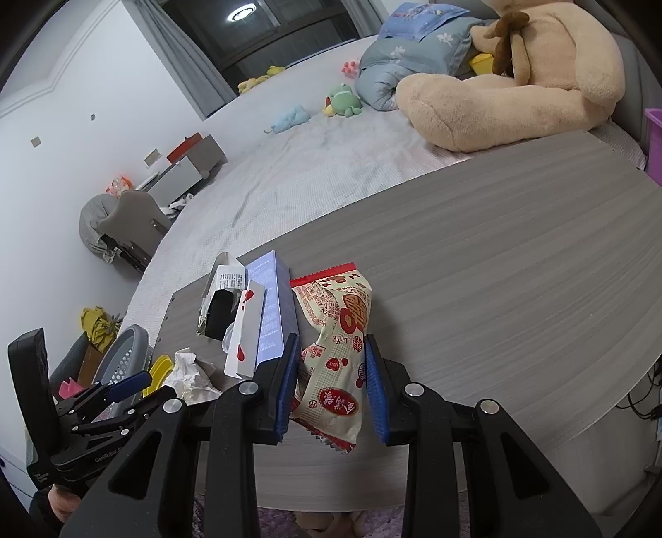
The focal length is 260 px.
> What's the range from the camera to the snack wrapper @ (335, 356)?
About 4.1 inches.
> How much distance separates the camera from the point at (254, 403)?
About 2.8 inches.
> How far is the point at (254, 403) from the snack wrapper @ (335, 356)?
About 1.7 inches.
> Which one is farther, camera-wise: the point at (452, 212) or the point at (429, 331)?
The point at (452, 212).
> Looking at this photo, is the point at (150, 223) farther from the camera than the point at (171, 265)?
Yep.
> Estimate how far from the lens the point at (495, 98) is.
About 14.1 inches.
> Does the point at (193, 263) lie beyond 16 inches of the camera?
Yep.
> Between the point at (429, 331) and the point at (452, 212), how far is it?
About 5.1 inches.
